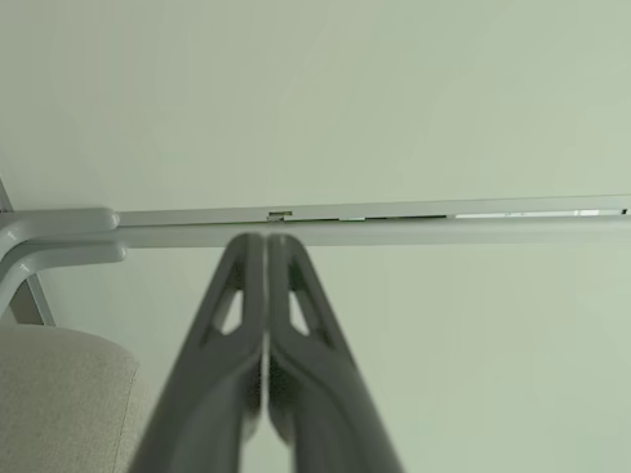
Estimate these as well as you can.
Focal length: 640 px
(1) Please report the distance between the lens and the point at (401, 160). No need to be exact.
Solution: About 0.89 meters
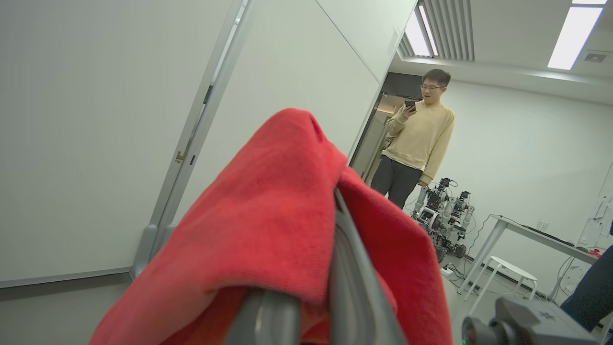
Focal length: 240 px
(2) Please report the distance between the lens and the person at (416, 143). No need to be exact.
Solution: About 1.84 meters
